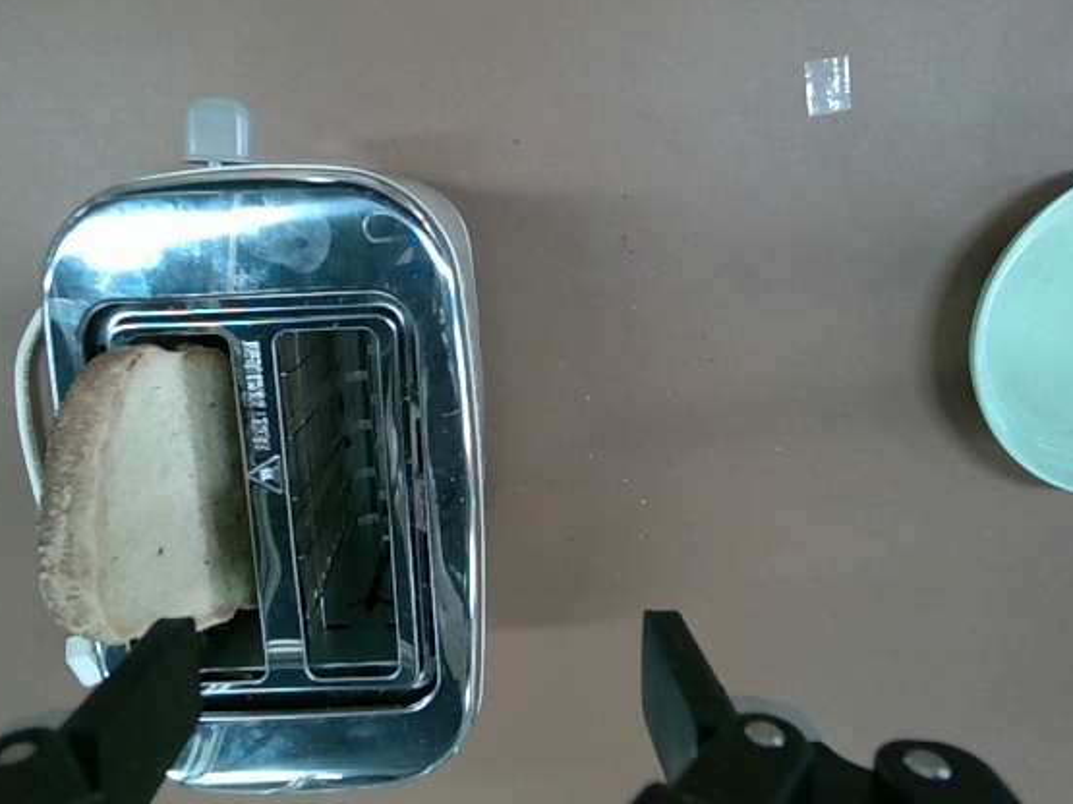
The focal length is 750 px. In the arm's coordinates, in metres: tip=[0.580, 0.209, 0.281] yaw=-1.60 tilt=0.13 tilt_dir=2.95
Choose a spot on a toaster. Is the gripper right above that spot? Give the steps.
Toaster: at (437, 457)
Spot straight below the gripper: (449, 457)
Offset right in the image ~ -0.004 m
Offset up in the image ~ 0.001 m
Image right, in the arm's axes = (cos(yaw), sin(yaw)) = (cos(-1.60), sin(-1.60)) = (-0.029, -1.000)
Image up, in the arm's axes = (-sin(yaw), cos(yaw)) = (1.000, -0.029)
Move = offset right * image right + offset up * image up = -0.004 * (-0.029, -1.000) + 0.001 * (1.000, -0.029) = (0.001, 0.004) m
Goal = tip + move = (0.580, 0.209) + (0.001, 0.004) = (0.581, 0.213) m
Distance to move = sqrt(0.001**2 + 0.004**2) = 0.004 m
Lined up (within 0.02 m)? 0.004 < 0.02, so yes
